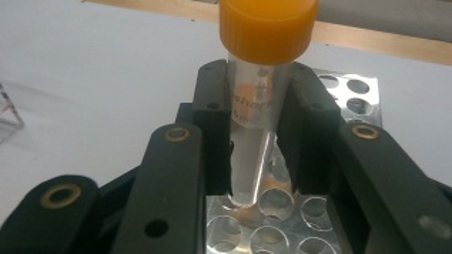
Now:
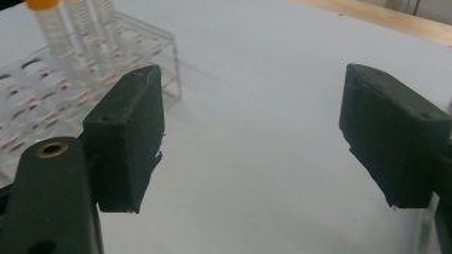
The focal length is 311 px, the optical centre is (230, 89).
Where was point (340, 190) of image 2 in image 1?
hidden
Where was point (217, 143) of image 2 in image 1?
[57, 162]
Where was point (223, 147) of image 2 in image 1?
[63, 165]
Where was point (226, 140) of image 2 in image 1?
[67, 157]
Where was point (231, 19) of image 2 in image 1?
[87, 38]
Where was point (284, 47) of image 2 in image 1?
[136, 58]
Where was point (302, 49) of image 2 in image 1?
[153, 57]
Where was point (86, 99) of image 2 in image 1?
out of view
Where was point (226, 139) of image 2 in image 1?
[67, 156]
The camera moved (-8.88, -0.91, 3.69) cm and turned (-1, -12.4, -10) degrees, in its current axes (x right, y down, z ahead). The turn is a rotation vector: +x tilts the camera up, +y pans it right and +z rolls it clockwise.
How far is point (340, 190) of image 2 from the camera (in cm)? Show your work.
In image 1: hidden, so can't triangulate
Estimated depth ≈ 23.5 cm
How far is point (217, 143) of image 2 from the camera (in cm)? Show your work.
In image 1: (57, 162)
Lens distortion: small
With the camera's turn undone = (57, 162) rotated by (1, 12.4, 10) degrees = (129, 127)
Disparity in x = 129 - 217 = -88 px
Pixels from centre = 129 - 230 = -101 px
Depth = (focal length · move right - pixels from centre · move ahead) / disparity = (311 · (-8.88) - (-101) · 3.69) / (-88) = (-2761.68 - (-372.69)) / (-88) = -2388.99 / (-88) = 27.1 cm
